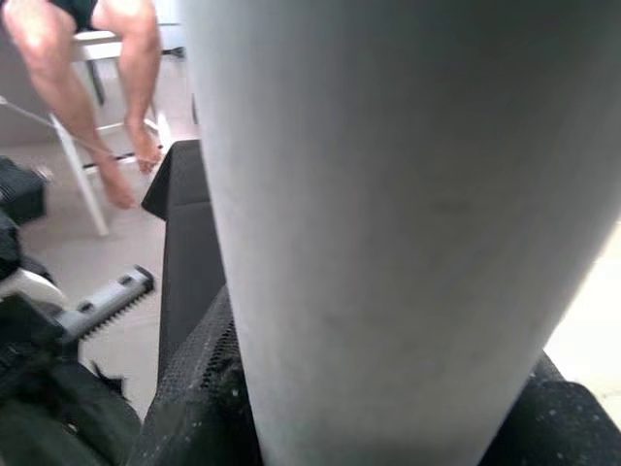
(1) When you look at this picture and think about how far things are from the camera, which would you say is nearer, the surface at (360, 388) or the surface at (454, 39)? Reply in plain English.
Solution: The nearer to the camera, of the surface at (360, 388) and the surface at (454, 39), is the surface at (454, 39).
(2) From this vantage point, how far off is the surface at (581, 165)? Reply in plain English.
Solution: Along the camera's viewing axis, the surface at (581, 165) is 40 mm out.
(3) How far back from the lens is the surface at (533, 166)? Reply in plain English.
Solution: In camera coordinates, the surface at (533, 166) has a depth of 39 mm.
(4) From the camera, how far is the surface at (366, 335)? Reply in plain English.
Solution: In camera coordinates, the surface at (366, 335) has a depth of 50 mm.
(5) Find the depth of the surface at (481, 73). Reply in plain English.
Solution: From the viewpoint of this photo, the surface at (481, 73) is 35 mm away.
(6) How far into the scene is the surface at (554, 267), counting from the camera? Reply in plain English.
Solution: From where the picture was taken, the surface at (554, 267) is about 48 mm away.
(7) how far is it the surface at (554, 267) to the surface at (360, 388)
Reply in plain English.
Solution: The segment joining the surface at (554, 267) and the surface at (360, 388) has a length of 30 mm.
